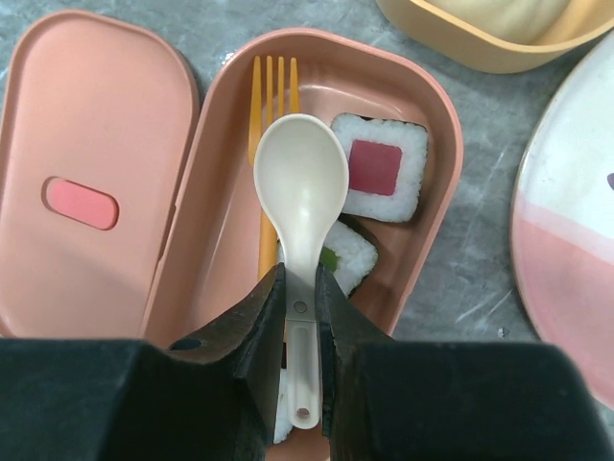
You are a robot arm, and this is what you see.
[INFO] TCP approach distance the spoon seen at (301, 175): 2.1 centimetres
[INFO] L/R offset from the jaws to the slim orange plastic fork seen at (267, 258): Left 1.5 centimetres
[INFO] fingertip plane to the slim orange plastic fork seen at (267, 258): 1.4 centimetres
